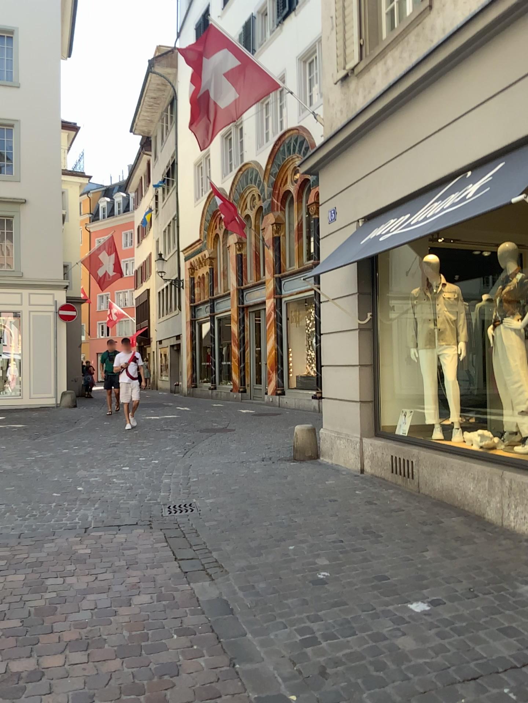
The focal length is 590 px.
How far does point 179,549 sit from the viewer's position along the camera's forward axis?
409 cm

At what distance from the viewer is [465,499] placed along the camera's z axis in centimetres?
480

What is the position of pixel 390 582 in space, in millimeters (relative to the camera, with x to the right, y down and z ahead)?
(731, 1358, 3414)

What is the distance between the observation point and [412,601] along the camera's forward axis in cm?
314

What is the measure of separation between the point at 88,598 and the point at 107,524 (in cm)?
142

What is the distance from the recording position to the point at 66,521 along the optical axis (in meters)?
4.74

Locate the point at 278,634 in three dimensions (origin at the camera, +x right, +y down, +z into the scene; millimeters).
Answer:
(62, 1397, 2869)

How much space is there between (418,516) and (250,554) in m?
1.51

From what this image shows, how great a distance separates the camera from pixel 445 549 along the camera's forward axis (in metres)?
3.91

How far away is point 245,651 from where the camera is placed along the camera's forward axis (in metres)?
2.72

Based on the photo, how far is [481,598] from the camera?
3.14 metres

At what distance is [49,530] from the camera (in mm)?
4543

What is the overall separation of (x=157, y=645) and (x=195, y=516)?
212cm

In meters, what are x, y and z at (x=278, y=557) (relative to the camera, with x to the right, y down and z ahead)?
(0.08, 1.39, 3.90)

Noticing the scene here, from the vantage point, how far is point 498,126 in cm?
452
